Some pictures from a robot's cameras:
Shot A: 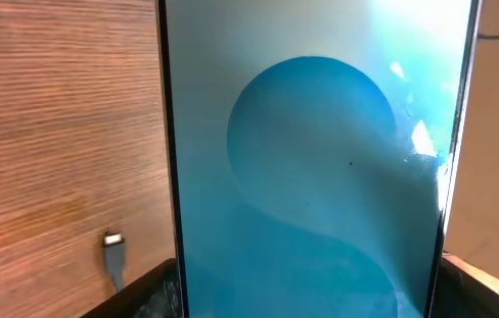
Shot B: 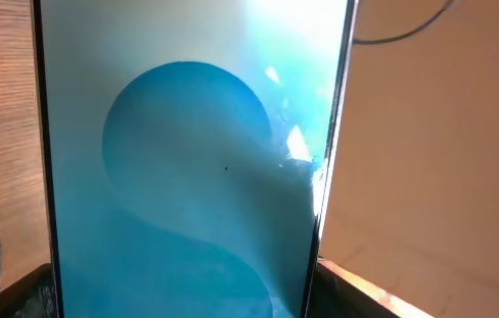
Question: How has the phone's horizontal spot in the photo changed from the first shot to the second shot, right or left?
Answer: left

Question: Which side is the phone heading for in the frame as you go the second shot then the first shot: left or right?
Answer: right

